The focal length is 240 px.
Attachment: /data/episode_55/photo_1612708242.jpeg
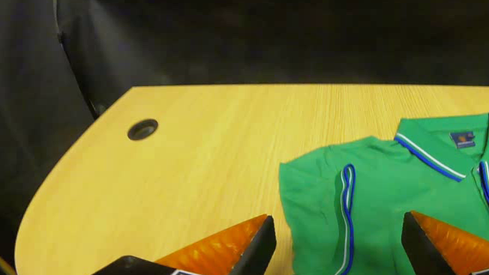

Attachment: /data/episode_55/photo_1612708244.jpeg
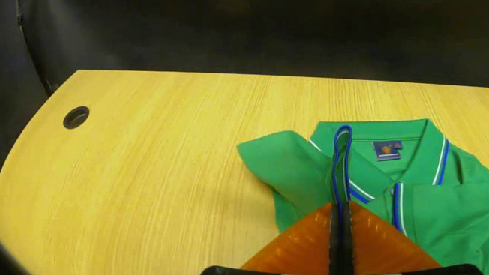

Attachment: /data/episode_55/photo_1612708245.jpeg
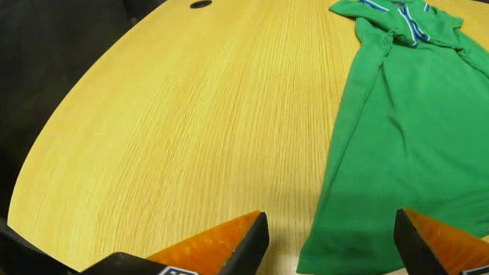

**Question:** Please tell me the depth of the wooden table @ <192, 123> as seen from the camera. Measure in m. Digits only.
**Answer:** 0.232

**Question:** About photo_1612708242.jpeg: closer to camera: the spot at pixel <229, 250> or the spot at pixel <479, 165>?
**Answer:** spot at pixel <229, 250>

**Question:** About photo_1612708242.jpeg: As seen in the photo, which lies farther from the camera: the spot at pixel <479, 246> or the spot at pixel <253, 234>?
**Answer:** spot at pixel <253, 234>

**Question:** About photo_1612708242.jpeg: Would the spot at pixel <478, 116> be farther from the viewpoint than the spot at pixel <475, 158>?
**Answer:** Yep.

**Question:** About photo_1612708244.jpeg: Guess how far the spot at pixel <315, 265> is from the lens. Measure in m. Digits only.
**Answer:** 0.083

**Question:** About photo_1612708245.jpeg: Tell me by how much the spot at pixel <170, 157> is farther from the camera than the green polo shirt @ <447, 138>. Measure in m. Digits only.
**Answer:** 0.064

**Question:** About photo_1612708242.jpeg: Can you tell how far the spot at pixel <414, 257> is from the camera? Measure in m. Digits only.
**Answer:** 0.093

